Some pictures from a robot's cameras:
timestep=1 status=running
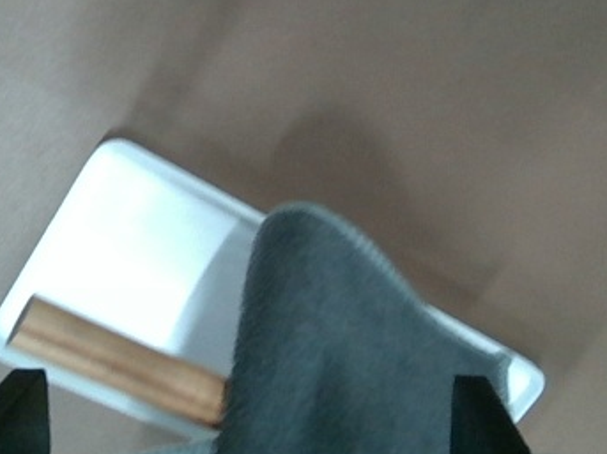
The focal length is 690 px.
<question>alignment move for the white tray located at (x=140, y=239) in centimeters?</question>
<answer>left 5.1, up 1.9</answer>
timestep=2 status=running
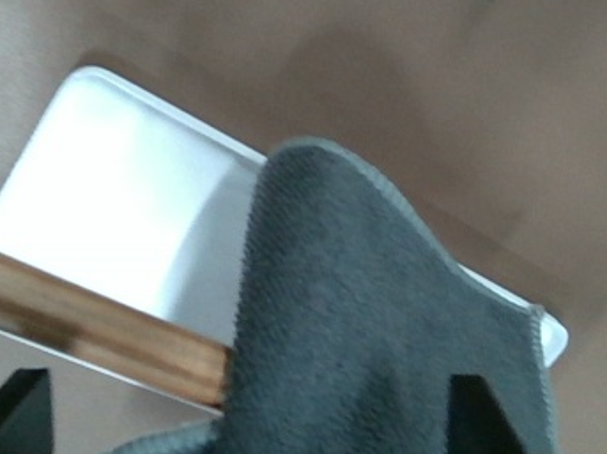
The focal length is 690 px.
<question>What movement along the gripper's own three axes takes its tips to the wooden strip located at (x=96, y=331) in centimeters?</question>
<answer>left 3.2, up 2.6, back 1.6</answer>
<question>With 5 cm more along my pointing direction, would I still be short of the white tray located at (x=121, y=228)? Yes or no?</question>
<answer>yes</answer>
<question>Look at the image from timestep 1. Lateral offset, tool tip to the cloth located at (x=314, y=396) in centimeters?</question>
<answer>right 1.6</answer>
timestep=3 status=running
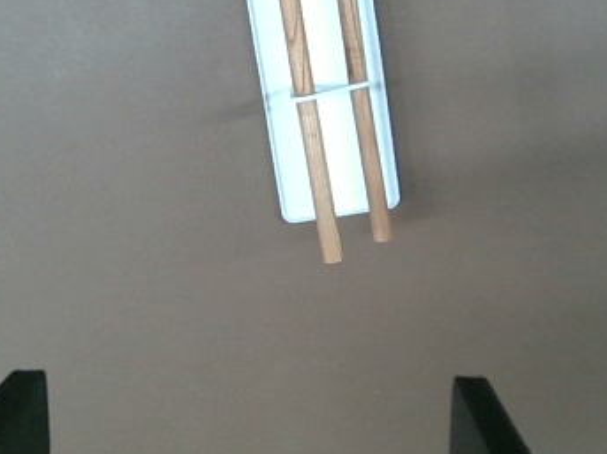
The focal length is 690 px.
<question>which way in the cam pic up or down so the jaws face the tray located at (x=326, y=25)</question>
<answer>up</answer>
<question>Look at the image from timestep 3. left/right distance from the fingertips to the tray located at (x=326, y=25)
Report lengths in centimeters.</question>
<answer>right 3.7</answer>
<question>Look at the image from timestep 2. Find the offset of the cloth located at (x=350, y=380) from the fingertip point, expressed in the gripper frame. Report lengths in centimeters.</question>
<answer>right 2.4, up 0.6, forward 0.5</answer>
